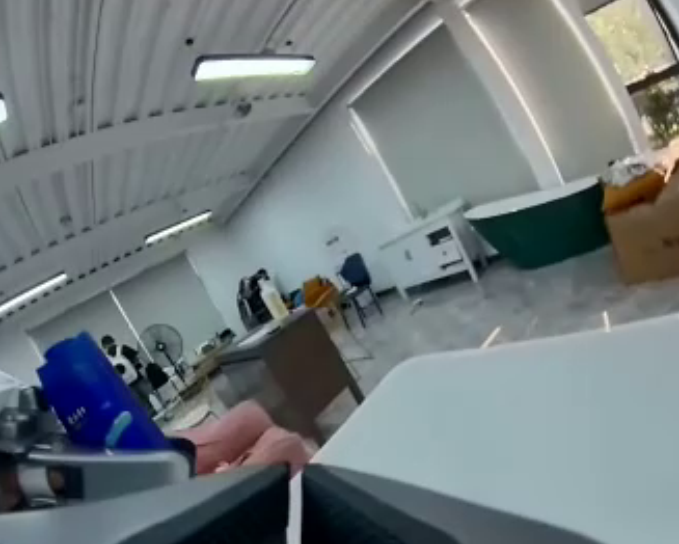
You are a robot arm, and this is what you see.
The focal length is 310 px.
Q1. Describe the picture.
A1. A tilted view of a large white room with a ribbed ceiling and strip lights, showing a green tub, a white cabinet, a brown desk, a cardboard box, a fan, and a blue cylindrical object near the gripper.

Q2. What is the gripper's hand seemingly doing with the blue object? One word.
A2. Holding

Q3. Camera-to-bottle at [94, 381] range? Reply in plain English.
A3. The photo places the bottle at [94, 381] at a depth of 0.5 ft.

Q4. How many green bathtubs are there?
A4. There is one green bathtub.

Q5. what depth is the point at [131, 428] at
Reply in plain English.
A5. The point at [131, 428] lies at roughly 0.5 ft from the camera.

